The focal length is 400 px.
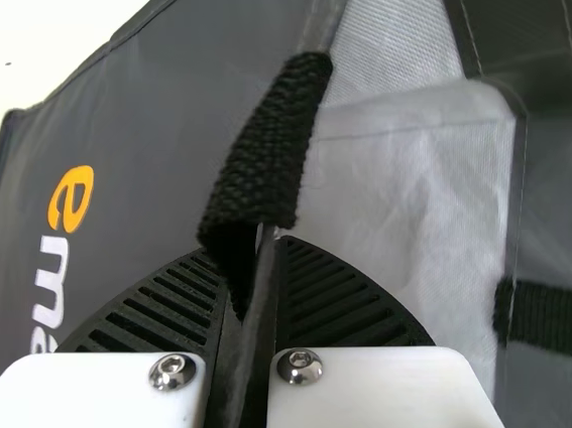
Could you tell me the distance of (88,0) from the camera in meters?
0.63

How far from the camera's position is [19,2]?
562mm

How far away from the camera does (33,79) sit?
20.66 inches

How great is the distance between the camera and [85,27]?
60.5 centimetres

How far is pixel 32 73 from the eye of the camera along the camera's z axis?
20.80 inches

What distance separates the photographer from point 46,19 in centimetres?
57.7

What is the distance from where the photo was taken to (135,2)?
25.29 inches
